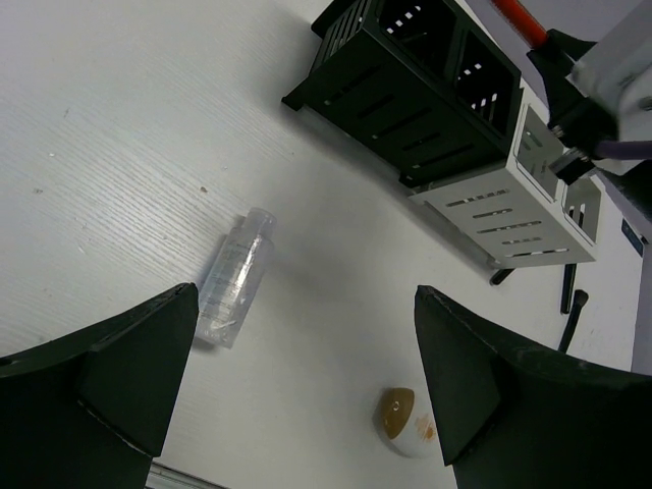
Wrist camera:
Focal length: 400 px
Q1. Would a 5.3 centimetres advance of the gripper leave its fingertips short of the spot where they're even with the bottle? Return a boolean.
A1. true

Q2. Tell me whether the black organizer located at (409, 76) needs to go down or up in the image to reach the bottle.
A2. down

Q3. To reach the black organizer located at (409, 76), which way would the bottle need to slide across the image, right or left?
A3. right

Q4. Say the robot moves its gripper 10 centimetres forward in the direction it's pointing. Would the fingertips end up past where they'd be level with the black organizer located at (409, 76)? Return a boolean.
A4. false

